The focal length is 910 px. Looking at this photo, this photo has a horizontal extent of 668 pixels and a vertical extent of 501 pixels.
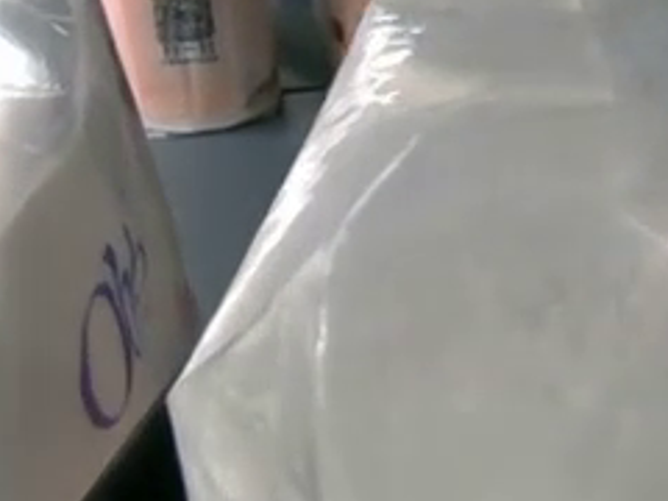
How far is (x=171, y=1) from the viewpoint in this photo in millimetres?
407

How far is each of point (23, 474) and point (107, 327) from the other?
24mm

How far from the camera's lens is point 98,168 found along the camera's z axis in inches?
5.57

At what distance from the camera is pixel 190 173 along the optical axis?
434 mm

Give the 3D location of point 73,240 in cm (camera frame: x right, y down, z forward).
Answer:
(-3.3, -0.1, 12.9)

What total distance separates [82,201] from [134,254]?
24 millimetres

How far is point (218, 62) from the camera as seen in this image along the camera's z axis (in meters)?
0.428

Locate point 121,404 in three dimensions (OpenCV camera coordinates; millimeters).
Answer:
(-30, 23, 140)

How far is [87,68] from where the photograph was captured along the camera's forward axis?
0.157 meters

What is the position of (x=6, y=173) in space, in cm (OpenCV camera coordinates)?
(-3.9, -0.9, 12.1)

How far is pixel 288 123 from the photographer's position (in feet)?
1.497

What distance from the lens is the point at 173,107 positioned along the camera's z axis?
43.9 cm

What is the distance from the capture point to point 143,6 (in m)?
0.410

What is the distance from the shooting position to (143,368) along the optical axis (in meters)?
0.150
